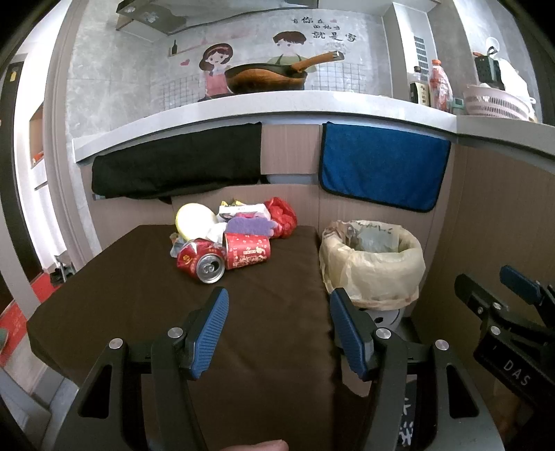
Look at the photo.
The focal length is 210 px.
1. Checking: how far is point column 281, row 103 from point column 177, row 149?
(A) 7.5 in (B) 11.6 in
B
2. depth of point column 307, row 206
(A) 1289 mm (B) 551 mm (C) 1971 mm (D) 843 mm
B
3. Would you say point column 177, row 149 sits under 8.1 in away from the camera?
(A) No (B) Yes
A
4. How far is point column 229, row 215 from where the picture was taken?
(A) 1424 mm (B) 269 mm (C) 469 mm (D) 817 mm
C
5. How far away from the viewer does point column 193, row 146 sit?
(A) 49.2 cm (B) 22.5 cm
A
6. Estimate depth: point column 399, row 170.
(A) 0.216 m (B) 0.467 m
B
